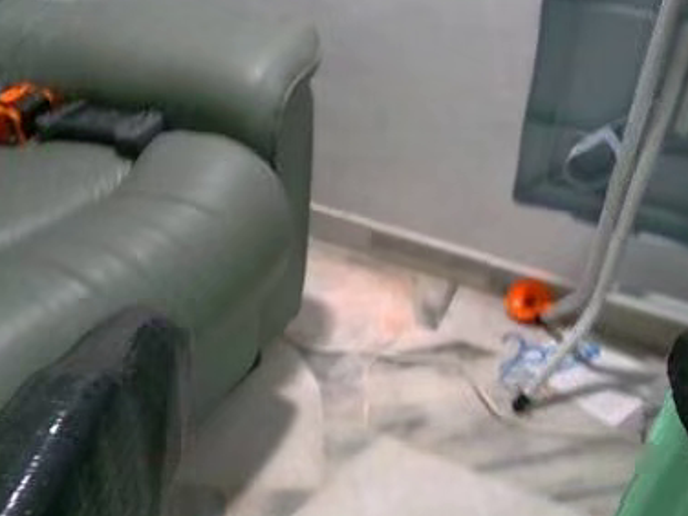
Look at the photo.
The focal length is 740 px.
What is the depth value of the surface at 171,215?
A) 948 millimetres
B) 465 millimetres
A) 948 millimetres
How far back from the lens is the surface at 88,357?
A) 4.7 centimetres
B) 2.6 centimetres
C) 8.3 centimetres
C) 8.3 centimetres
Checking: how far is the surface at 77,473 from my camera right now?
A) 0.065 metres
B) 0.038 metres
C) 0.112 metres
A) 0.065 metres
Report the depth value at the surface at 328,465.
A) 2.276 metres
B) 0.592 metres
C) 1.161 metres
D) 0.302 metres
C) 1.161 metres
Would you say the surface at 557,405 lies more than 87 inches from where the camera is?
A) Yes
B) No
B) No
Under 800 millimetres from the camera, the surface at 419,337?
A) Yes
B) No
B) No
